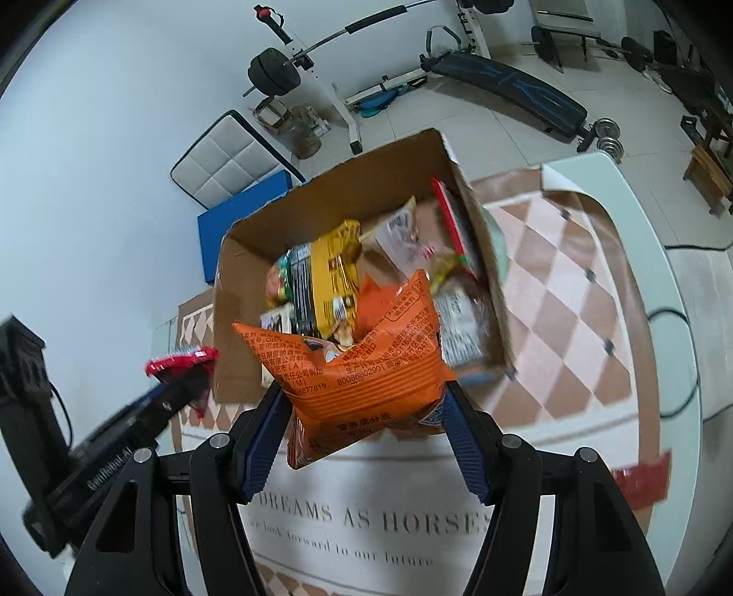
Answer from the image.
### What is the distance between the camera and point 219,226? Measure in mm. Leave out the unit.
928

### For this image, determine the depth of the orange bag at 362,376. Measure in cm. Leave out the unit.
8.9

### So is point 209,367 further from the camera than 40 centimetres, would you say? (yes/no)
No

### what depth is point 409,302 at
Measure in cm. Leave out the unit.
10.7

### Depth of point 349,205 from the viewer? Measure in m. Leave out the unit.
0.359

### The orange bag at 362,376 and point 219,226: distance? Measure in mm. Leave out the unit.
1057

